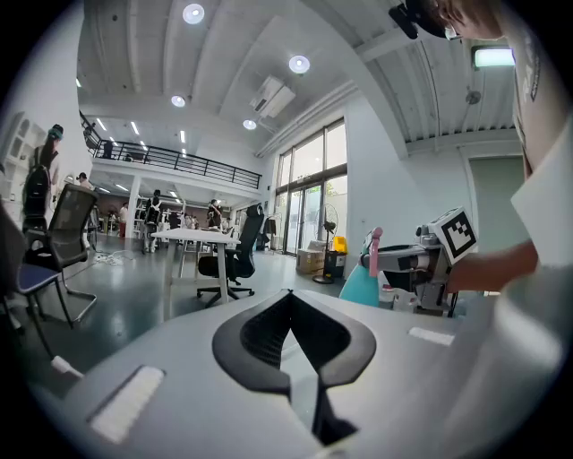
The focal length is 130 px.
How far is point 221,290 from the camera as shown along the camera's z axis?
88.6cm

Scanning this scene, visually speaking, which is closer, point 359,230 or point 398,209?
point 398,209

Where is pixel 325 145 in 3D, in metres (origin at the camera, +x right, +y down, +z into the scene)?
(1.137, -2.493, 3.717)

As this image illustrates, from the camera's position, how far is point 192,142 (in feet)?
16.490

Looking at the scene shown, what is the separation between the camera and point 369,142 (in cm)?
241.1

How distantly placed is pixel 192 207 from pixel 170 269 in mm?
7211

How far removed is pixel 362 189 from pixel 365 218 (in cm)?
61.6

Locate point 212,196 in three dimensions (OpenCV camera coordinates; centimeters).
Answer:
(-368.0, -144.9, 597.5)

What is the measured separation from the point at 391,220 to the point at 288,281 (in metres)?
2.121

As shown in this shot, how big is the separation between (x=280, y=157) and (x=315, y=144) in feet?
6.583

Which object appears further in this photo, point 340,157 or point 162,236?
point 340,157

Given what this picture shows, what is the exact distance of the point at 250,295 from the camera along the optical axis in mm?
1533

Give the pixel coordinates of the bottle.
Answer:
(362,282)

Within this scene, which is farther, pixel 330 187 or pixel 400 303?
pixel 330 187

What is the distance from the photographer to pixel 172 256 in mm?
694

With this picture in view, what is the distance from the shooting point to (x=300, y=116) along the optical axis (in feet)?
12.181

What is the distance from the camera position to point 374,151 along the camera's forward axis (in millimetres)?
2319

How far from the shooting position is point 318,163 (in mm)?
3972
